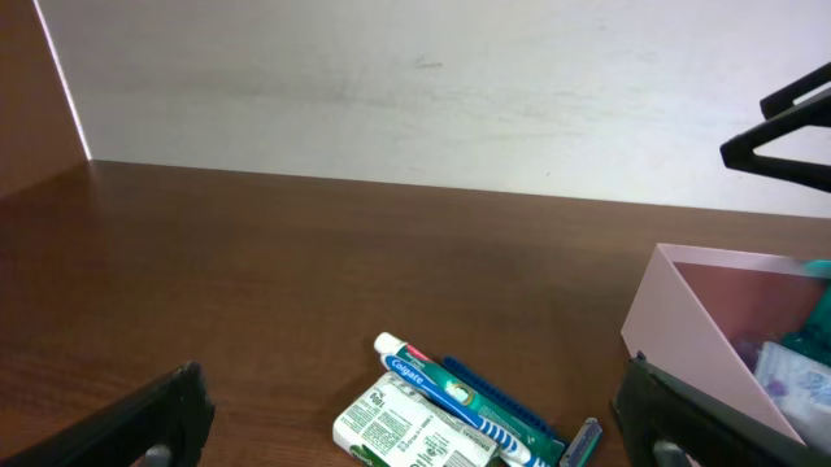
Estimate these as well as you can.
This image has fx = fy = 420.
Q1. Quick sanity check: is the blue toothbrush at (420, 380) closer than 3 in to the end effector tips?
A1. no

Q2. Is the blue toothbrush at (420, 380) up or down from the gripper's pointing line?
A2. Move the gripper down.

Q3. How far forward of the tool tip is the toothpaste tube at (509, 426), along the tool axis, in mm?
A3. Approx. 116 mm.

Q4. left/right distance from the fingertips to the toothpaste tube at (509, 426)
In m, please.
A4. 0.059 m right, roughly.

